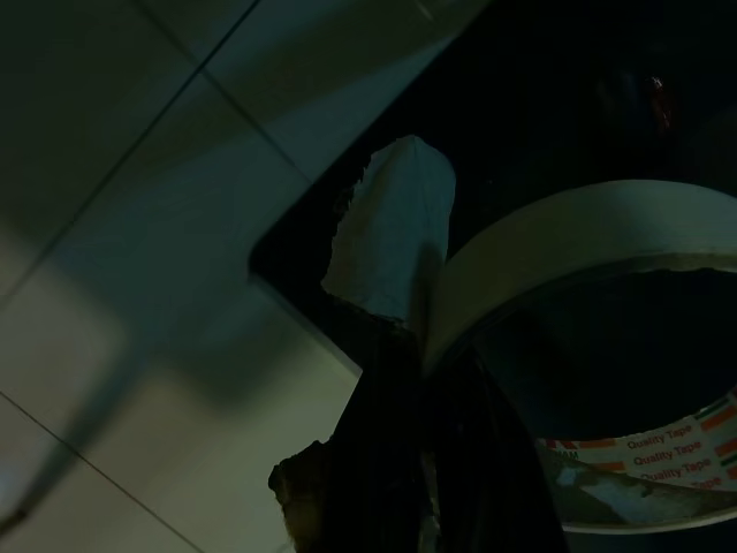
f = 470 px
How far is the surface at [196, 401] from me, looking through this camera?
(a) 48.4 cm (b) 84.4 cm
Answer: b
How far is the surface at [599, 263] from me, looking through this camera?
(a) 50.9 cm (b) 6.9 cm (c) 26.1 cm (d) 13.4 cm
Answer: b
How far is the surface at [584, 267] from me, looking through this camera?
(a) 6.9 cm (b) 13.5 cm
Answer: a
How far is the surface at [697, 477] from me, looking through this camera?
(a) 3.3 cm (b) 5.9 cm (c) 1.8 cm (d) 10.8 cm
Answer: d
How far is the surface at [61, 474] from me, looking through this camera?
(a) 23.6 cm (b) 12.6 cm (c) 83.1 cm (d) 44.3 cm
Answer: c
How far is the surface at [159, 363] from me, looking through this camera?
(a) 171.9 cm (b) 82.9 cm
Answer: b
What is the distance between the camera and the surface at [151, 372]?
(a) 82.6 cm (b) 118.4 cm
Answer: a
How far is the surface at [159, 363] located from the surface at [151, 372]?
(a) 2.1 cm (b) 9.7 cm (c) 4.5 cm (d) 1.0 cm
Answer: a
